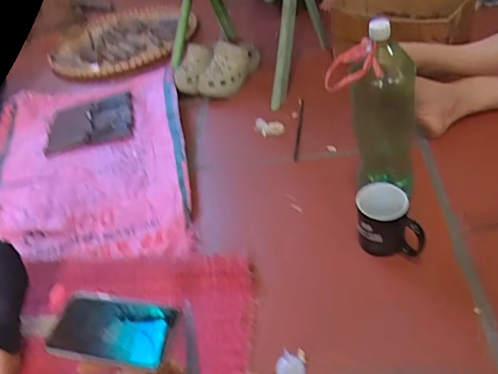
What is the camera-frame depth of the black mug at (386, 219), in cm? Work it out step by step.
Edge pixels: (386, 182), (386, 256)
Actual span across the line of sight ≈ 12.3 cm
Span in the image = 256 − 182 = 74 px
Focal length ≈ 460 px
Depth = focal length × actual span / span in the image = 460 × 12.3 / 74 = 76.5 cm
